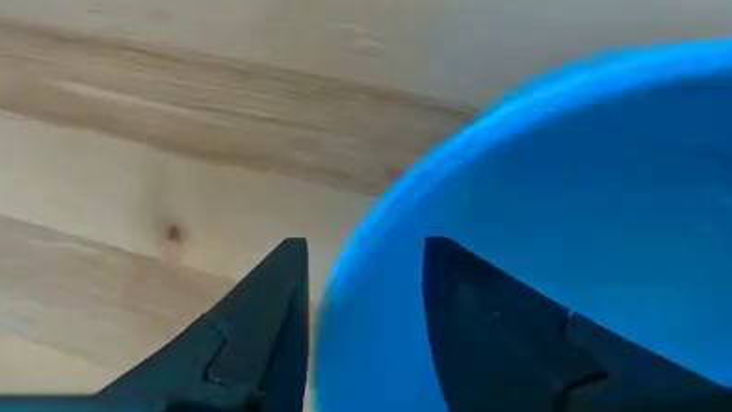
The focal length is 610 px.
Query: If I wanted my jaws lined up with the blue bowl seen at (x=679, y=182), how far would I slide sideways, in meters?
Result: 0.058 meters to the right
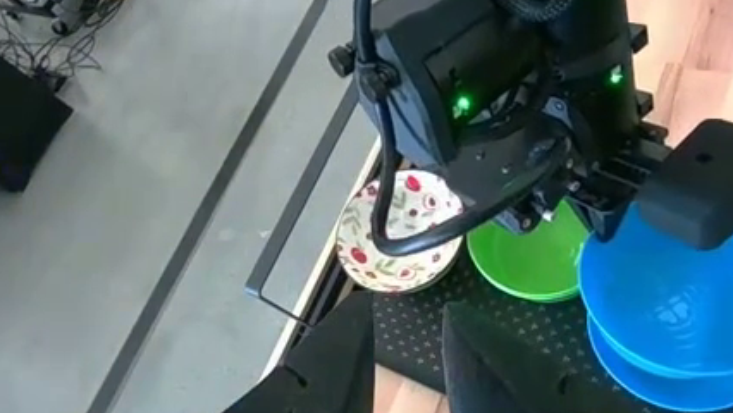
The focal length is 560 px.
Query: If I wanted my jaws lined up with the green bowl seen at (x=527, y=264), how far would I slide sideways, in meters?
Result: 0.135 meters to the right
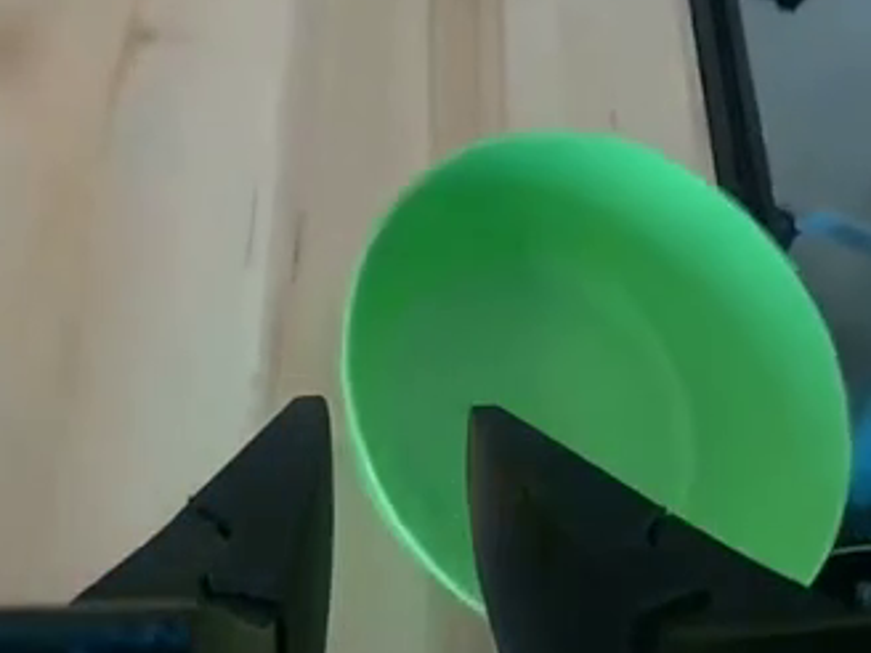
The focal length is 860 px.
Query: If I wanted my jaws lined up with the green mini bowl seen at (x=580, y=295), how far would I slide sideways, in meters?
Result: 0.060 meters to the right
